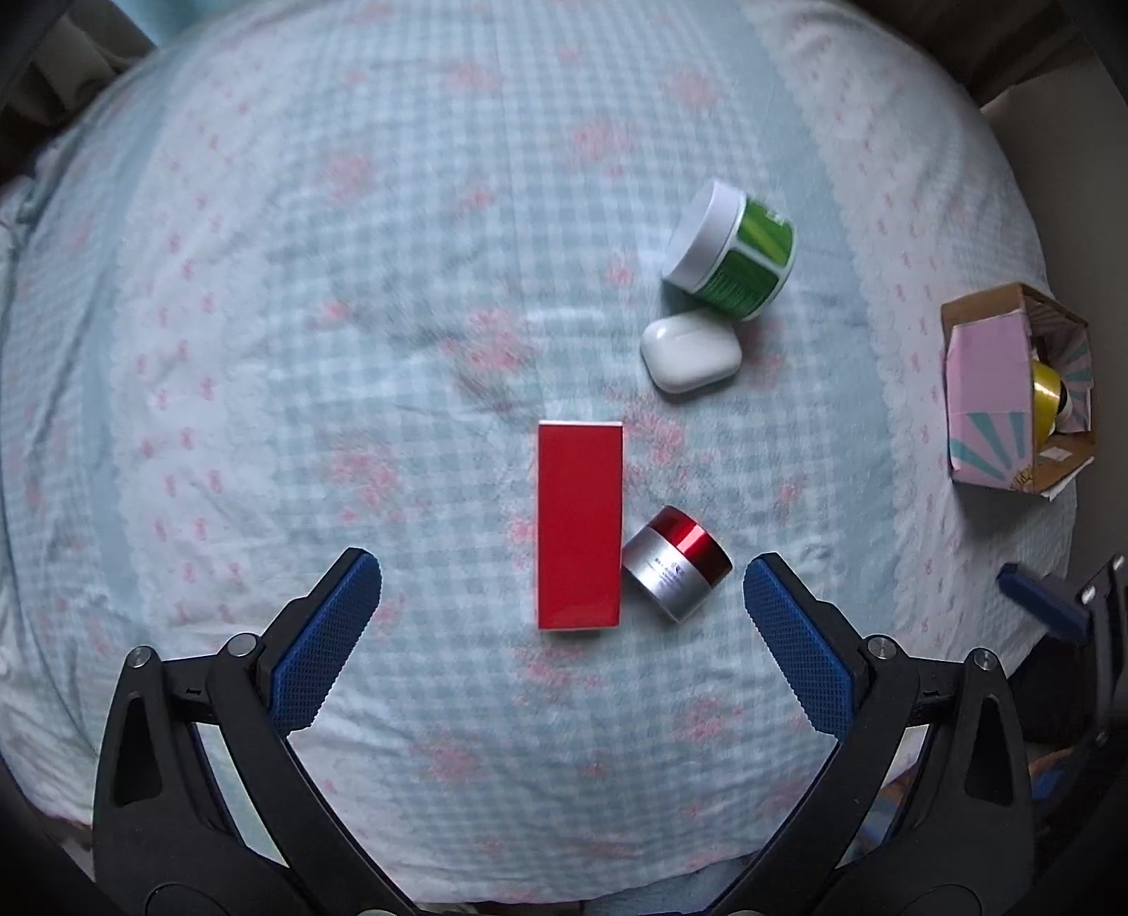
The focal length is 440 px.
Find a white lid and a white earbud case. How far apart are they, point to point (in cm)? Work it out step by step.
White lid: pixel (705, 236), depth ≈ 19.4 cm
White earbud case: pixel (691, 351), depth ≈ 23.3 cm
Offset across the image ≈ 5.3 cm
Depth offset = 23.3 - 19.4 = 3.9 cm
Distance = √(offset across the image² + depth offset²) = √(5.3² + 3.9²) = 6.6 cm
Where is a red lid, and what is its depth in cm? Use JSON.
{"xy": [692, 540], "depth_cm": 20.7}
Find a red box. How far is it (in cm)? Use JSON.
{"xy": [580, 525], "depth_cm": 20.4}
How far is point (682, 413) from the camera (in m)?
0.248
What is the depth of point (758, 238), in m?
0.191
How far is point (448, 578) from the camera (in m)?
0.230
